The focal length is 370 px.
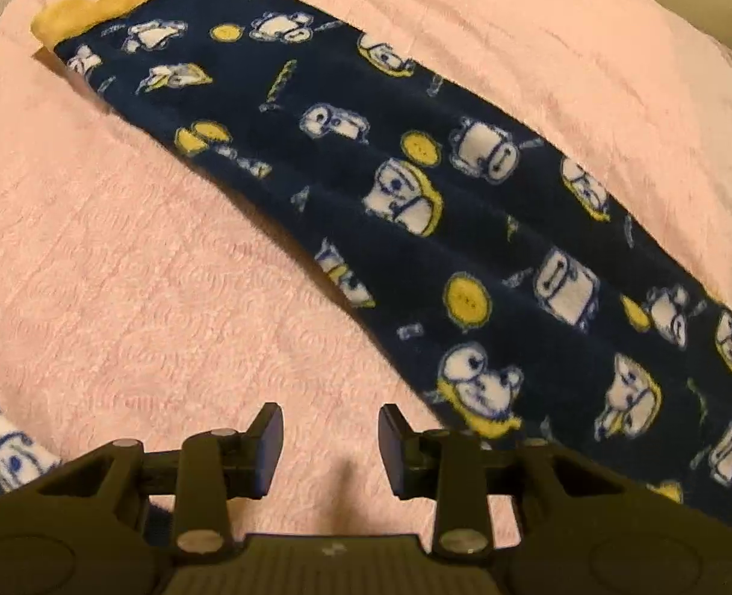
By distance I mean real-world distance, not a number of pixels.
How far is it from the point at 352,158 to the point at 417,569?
0.628 ft

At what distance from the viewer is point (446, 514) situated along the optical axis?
65 mm

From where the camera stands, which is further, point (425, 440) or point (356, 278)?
point (356, 278)

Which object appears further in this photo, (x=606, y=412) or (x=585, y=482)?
(x=606, y=412)

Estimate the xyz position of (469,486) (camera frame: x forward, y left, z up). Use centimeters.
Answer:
(7.5, -2.4, -4.1)

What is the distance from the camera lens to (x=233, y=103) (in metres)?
0.20

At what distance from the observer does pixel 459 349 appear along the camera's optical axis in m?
0.18

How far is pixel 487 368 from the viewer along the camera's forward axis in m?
0.18

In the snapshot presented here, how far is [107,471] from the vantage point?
7.3 cm

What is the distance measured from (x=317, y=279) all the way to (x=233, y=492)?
0.380ft

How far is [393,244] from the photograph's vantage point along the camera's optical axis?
0.18 m

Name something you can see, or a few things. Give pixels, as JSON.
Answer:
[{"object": "pink blanket", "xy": [102, 258]}]

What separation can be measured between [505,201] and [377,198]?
0.251 feet

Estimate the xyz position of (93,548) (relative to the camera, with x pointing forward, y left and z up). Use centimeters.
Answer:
(4.3, 4.7, -4.4)

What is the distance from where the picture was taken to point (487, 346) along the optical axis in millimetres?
180

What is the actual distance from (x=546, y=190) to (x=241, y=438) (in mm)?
209

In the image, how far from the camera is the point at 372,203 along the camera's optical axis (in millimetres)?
194

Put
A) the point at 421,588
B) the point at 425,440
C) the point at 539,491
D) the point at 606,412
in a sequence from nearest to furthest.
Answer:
the point at 421,588
the point at 539,491
the point at 425,440
the point at 606,412
